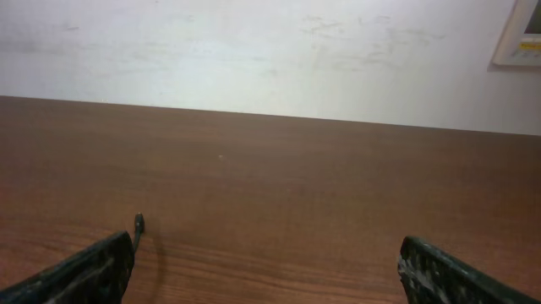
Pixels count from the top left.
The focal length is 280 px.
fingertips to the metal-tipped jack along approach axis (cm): 19.7
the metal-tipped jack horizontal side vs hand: left
